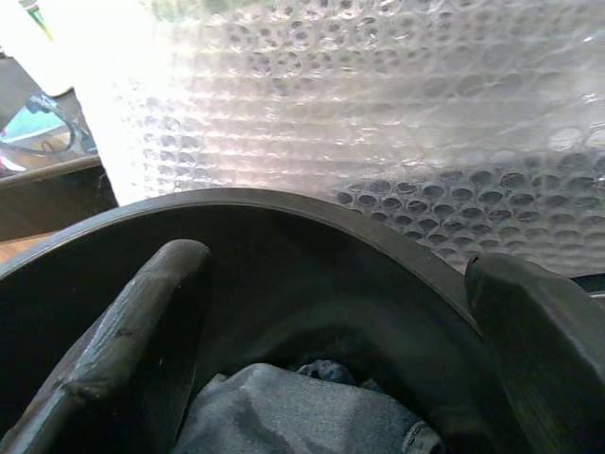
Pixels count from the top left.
### Looking at this photo, is the point at (145, 304) or the grey clothes at (283, 416) farther from where the picture was taken?
The farther one is the grey clothes at (283, 416).

### How far is the point at (166, 86) from where the picture was taken?
The depth is 0.148 meters.

### How far is the point at (269, 105) from where the picture was taken?
Maybe 0.148 meters.

### Tell me how far into the scene the point at (544, 213) sits, measured from the camera.
That's 0.155 meters.

### Straight-line distance, the point at (544, 213) to the grey clothes at (283, 416)?
roughly 0.211 meters

### The point at (467, 229) vs the point at (339, 83), which is nearer the lens?
Looks like the point at (339, 83).

### Tell me the distance between the camera and the point at (539, 201).
Looks like 0.151 meters.

